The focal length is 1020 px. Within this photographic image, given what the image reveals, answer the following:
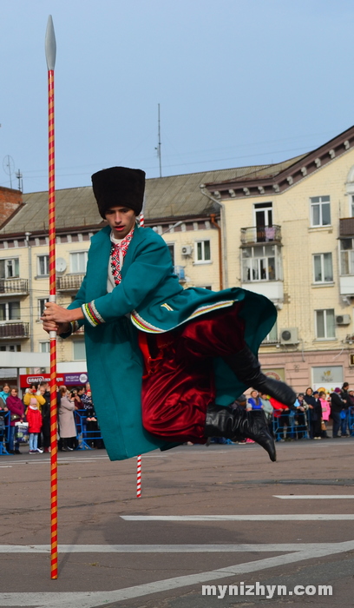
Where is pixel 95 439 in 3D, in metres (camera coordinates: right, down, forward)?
(-2.36, 3.93, 29.58)

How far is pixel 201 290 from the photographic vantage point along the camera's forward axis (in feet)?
22.0

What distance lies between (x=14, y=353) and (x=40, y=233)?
3324 cm

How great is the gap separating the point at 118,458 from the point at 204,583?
1103mm

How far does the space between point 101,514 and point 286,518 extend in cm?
206

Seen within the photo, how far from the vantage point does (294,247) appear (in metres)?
59.6

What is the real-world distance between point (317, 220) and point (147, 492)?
47.1m

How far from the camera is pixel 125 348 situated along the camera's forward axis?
686cm

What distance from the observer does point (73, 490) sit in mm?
13938

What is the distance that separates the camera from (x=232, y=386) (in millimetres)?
6953

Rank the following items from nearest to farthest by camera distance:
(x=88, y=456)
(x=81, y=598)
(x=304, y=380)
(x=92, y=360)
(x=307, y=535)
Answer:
(x=81, y=598), (x=92, y=360), (x=307, y=535), (x=88, y=456), (x=304, y=380)

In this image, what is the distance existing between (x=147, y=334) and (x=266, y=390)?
0.91 meters

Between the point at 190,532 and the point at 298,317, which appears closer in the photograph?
the point at 190,532

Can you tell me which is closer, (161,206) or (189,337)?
(189,337)

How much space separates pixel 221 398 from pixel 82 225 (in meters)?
60.7

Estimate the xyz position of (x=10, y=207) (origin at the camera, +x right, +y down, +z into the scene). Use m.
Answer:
(-11.90, -6.93, 72.75)

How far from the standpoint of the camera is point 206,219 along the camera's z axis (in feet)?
204

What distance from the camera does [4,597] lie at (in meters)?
5.95

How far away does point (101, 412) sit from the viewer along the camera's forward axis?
6855 mm

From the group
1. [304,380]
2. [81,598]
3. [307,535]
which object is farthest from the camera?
[304,380]

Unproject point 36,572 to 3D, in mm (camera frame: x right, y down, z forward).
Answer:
(-948, 1817, 6871)

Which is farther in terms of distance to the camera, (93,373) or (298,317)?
(298,317)

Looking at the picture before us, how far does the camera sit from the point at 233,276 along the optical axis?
201 ft
